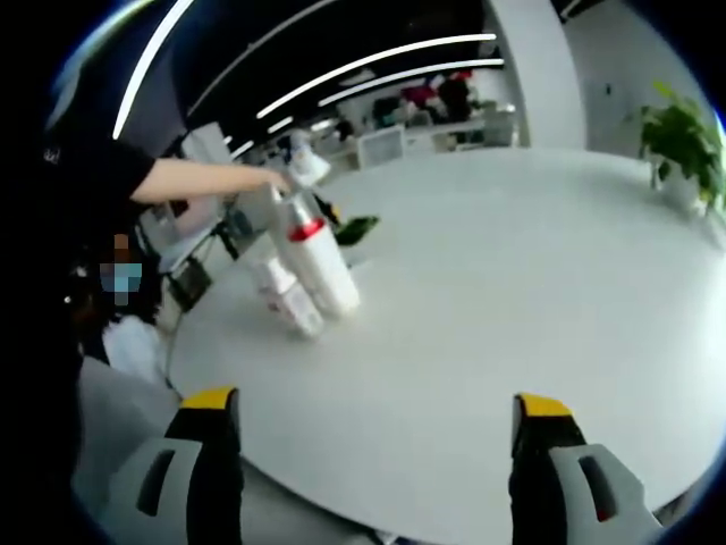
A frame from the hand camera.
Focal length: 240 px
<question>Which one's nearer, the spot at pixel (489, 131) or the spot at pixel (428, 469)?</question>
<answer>The spot at pixel (428, 469).</answer>
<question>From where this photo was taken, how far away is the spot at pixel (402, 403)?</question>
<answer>About 19.4 centimeters.</answer>
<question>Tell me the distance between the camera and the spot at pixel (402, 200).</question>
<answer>About 57.4 centimeters.</answer>
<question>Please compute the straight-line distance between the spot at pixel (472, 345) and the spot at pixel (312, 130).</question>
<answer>About 538.1 centimeters.</answer>
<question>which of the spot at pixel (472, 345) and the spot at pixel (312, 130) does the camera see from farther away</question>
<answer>The spot at pixel (312, 130).</answer>
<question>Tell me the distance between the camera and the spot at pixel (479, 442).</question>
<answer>About 14.4 centimeters.</answer>
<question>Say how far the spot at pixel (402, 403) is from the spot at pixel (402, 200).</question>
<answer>About 49.5 centimeters.</answer>
